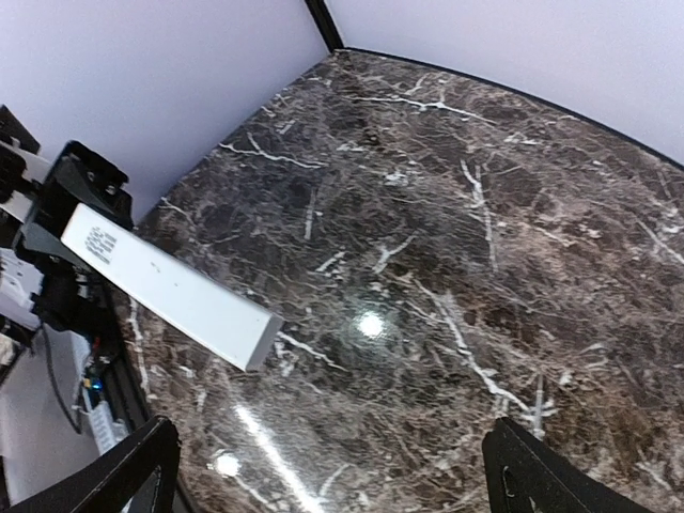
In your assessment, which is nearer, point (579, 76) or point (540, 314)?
point (540, 314)

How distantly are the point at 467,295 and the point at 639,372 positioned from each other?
198mm

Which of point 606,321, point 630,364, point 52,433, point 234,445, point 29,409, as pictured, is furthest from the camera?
point 29,409

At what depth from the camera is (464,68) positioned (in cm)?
55.3

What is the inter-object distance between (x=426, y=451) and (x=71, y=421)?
56.9cm

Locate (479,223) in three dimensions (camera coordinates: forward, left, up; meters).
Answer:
(0.395, -0.168, 0.038)

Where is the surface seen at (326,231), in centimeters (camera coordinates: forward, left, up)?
(47.4, 0.7, 3.4)

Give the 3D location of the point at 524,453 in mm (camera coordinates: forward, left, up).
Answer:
(72, -47, -47)

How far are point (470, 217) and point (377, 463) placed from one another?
285mm

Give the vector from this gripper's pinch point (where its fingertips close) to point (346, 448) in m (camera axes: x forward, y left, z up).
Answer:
(0.231, -0.014, -0.134)

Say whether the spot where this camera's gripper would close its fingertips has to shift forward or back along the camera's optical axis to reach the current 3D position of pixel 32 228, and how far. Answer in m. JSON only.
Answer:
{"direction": "forward", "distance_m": 0.103}

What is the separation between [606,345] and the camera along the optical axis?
0.275m

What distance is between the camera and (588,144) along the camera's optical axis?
38.7 cm

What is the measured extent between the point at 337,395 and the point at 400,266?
15.8cm

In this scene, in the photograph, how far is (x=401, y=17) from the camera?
1.866ft

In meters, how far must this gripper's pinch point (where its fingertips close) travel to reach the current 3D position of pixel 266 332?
0.075

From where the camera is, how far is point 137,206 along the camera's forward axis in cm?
69.1

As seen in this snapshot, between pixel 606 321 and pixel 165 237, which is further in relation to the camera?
pixel 165 237

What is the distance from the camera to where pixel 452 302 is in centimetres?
36.2

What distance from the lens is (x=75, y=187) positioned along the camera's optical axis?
0.661 ft

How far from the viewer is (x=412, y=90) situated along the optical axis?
1.857ft

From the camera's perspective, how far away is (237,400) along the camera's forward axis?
0.395 meters

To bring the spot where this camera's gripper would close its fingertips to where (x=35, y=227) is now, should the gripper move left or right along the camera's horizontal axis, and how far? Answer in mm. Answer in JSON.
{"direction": "left", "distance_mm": 207}

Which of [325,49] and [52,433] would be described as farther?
[325,49]

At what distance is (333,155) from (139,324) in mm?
408

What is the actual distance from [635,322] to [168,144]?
0.803 meters

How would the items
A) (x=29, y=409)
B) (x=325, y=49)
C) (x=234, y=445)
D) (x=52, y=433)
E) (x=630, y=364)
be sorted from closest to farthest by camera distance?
(x=630, y=364)
(x=234, y=445)
(x=52, y=433)
(x=29, y=409)
(x=325, y=49)
